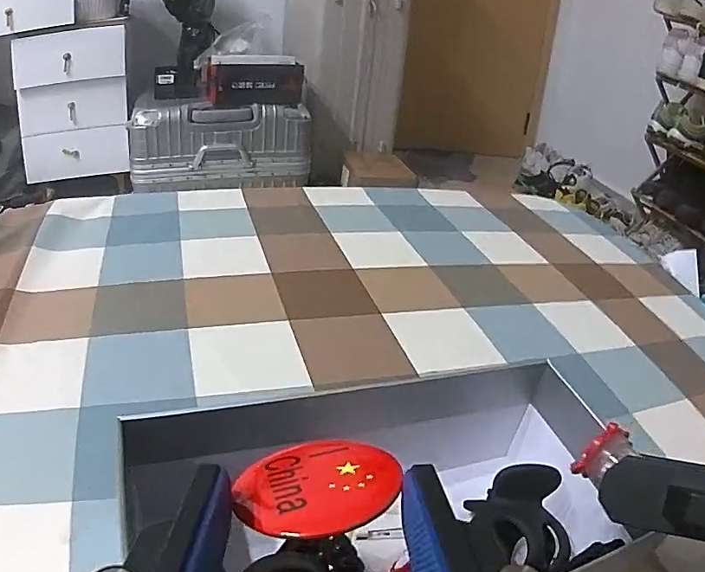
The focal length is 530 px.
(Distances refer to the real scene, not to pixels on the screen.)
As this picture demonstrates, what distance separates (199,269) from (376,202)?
22.1 centimetres

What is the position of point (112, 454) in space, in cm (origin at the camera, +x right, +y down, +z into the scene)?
(-11.5, 7.9, 22.7)

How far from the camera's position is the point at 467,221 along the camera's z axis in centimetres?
53.6

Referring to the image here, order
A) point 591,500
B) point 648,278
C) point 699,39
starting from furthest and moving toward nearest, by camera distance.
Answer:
point 699,39, point 648,278, point 591,500

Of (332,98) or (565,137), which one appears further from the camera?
(565,137)

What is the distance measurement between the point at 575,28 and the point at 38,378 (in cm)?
242.3

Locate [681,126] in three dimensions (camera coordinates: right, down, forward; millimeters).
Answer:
(992, -507, 1344)

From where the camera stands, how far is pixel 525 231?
21.05 inches

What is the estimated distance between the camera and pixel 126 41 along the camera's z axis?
132.4cm

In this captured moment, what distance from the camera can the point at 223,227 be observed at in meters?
0.456

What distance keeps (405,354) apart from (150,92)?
4.687 ft

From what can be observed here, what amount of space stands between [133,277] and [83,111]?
4.222ft

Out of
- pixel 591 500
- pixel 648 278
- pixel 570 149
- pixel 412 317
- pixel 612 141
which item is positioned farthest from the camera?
pixel 570 149

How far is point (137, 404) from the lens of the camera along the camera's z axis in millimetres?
259

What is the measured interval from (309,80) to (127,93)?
1.773ft

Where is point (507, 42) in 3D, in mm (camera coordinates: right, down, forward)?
(684, -1079, 2108)

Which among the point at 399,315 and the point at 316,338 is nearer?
the point at 316,338

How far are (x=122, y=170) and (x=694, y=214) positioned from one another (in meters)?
1.747

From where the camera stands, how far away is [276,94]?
1.312 m

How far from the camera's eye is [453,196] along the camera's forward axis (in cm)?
59.1

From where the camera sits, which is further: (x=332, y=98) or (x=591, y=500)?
(x=332, y=98)

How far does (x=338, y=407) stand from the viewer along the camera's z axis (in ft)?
0.652

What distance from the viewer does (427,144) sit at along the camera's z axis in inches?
88.55
